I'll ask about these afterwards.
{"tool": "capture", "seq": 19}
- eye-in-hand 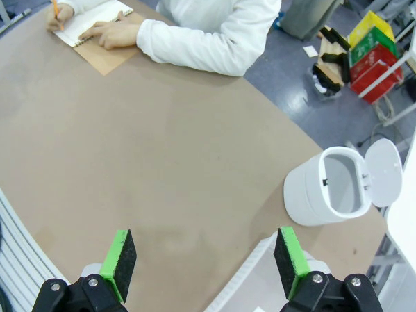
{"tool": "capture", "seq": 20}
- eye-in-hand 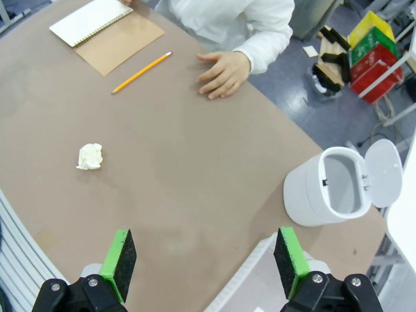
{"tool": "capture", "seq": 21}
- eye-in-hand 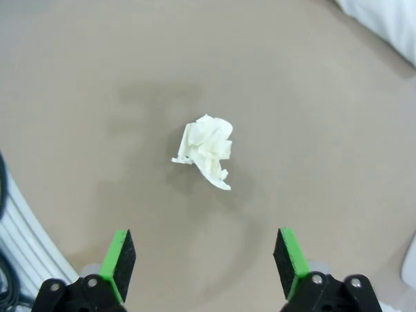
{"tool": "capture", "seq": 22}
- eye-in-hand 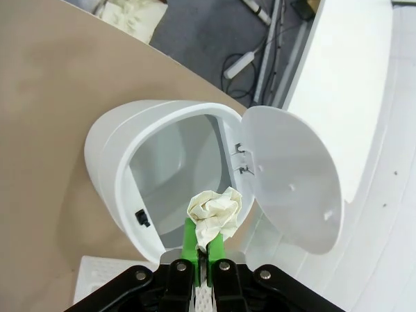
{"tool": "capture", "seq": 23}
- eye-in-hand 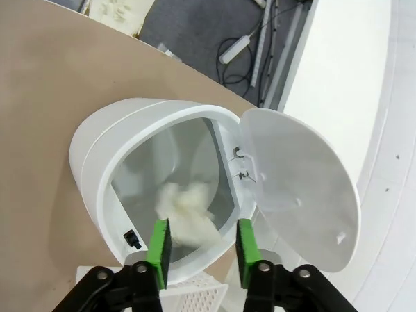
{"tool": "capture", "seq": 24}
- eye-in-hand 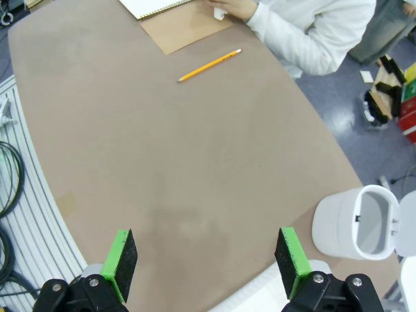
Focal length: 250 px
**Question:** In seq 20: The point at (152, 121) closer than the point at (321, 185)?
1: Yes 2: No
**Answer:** 2

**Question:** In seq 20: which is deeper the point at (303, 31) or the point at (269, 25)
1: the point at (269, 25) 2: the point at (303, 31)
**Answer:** 2

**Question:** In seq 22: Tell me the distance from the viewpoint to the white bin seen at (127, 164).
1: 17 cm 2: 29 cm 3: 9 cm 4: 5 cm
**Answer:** 1

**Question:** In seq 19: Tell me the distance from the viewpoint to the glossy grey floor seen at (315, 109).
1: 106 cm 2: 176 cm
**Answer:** 2

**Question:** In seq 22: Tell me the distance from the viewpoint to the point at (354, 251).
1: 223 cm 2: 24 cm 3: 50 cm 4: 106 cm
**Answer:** 4

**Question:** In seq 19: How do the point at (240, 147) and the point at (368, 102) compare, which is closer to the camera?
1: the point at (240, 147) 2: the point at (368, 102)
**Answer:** 1

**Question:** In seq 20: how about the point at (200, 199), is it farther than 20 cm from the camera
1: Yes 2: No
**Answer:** 1

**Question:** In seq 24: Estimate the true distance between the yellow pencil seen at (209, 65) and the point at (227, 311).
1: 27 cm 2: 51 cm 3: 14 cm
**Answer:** 2

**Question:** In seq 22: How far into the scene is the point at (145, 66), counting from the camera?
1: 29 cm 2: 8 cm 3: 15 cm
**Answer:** 1

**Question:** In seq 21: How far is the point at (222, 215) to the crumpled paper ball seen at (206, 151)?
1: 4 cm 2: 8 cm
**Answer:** 2

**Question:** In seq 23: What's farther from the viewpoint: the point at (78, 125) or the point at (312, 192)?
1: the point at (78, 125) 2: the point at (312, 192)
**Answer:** 1

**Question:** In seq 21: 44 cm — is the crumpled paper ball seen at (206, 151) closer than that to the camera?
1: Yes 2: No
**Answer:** 1

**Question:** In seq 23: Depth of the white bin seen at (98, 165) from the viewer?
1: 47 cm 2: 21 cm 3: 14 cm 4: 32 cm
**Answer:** 3

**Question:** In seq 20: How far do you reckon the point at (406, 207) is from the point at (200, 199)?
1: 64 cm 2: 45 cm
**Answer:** 1

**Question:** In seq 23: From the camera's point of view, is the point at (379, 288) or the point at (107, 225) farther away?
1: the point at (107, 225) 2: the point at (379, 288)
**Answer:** 2

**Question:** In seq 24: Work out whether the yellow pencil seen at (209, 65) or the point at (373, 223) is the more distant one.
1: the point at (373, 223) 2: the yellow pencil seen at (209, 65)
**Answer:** 2

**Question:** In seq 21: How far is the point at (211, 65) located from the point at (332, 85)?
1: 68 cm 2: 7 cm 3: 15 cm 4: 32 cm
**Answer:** 3

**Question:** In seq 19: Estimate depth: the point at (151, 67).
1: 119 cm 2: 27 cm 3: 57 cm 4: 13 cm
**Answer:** 3

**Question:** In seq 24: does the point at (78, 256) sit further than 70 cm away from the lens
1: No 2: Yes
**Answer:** 1

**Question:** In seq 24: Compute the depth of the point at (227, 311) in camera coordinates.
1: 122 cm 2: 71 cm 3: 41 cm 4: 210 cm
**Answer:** 3

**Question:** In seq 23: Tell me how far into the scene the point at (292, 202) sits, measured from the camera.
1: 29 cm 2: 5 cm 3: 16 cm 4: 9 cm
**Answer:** 3

